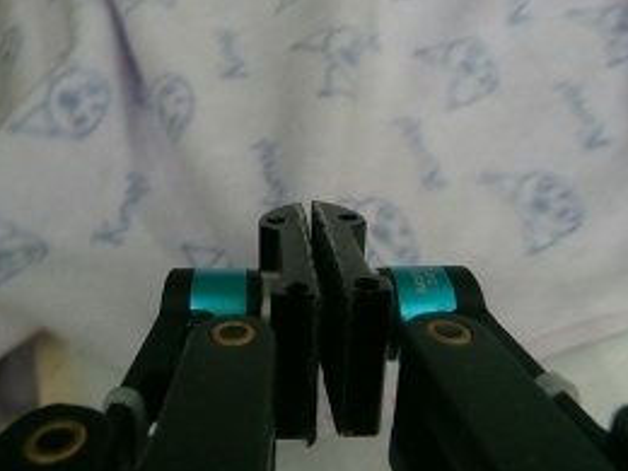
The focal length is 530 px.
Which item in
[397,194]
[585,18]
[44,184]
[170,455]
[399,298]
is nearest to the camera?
[170,455]

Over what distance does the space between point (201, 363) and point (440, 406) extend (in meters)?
0.028

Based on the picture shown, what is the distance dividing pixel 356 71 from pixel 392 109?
0.018m

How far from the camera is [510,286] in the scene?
155 mm

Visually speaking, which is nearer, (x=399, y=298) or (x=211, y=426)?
(x=211, y=426)

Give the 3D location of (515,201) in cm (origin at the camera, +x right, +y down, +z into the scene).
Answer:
(5.9, -1.0, 16.4)

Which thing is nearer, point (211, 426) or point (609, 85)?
point (211, 426)

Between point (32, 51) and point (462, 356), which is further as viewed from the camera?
point (32, 51)

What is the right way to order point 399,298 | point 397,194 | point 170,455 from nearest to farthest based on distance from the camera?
point 170,455 → point 399,298 → point 397,194

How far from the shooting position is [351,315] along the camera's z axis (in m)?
0.080

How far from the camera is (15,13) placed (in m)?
0.190

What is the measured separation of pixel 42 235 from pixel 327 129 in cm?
9.0

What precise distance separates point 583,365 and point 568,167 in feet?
0.195

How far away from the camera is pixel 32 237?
0.454ft

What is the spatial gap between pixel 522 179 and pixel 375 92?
5.4 cm

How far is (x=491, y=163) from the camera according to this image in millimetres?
170

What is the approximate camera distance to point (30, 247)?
137 millimetres

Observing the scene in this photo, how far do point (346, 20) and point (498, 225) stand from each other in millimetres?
83

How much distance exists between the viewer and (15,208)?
13.8 cm

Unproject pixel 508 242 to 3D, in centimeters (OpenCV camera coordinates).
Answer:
(5.6, 0.2, 15.9)

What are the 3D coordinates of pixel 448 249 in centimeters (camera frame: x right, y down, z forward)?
(3.9, 0.4, 16.2)

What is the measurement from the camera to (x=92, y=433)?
0.054 m

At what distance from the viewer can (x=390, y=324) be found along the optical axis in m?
0.082
